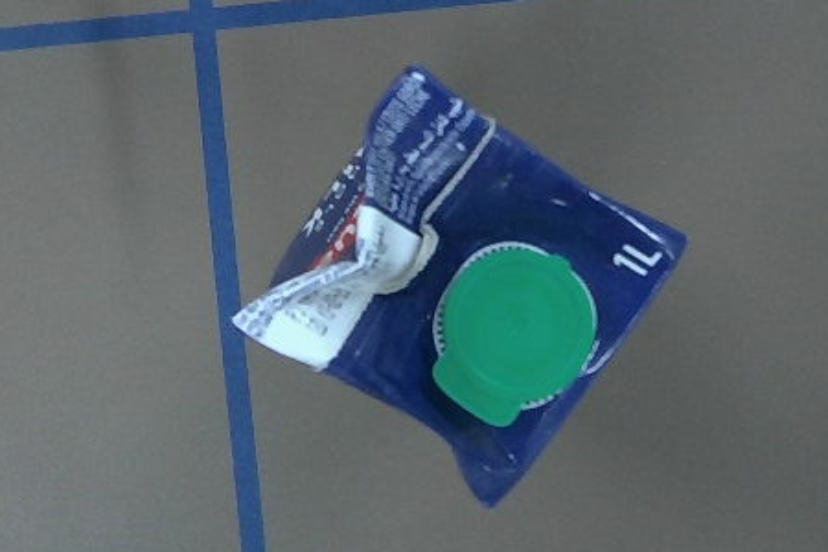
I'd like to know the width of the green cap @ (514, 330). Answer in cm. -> 3.6 cm
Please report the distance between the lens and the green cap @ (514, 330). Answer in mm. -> 171 mm
